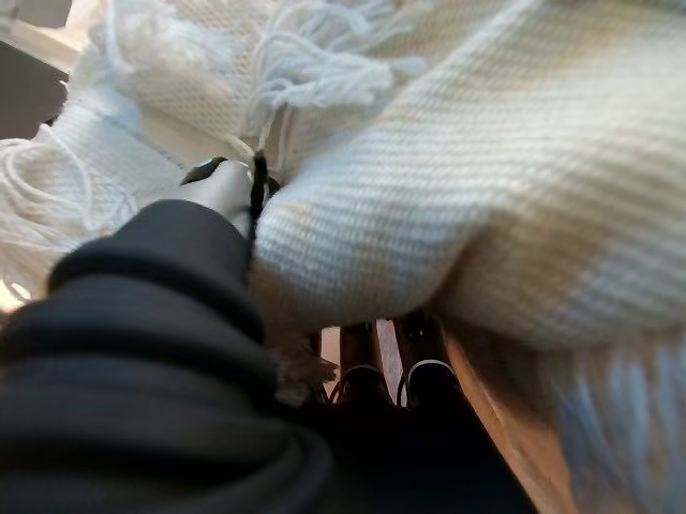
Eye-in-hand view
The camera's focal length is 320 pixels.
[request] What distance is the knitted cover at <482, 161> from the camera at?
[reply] The knitted cover at <482, 161> lies at roughly 2.4 inches from the camera.
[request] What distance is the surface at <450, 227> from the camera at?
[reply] The surface at <450, 227> lies at roughly 2.5 inches from the camera.
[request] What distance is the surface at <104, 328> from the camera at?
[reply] The surface at <104, 328> lies at roughly 1.7 inches from the camera.
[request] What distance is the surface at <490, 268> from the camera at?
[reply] The surface at <490, 268> lies at roughly 2.6 inches from the camera.
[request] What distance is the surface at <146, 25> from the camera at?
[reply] The surface at <146, 25> lies at roughly 4.3 inches from the camera.
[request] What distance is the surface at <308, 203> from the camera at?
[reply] The surface at <308, 203> lies at roughly 3.0 inches from the camera.
